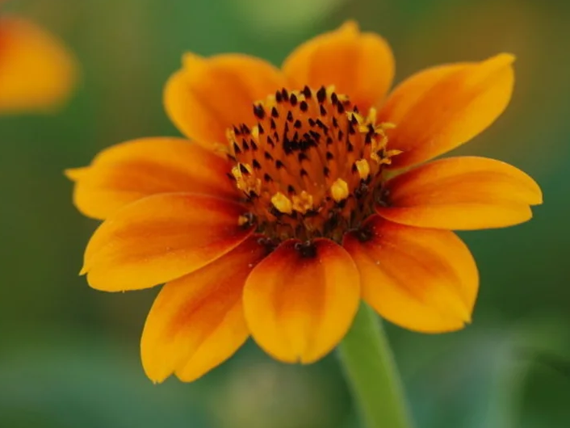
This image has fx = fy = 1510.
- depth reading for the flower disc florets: 5.5 in.
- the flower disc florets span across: 0.6 in.
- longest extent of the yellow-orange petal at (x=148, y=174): 0.6 in.
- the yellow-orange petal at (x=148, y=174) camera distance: 5.5 in.
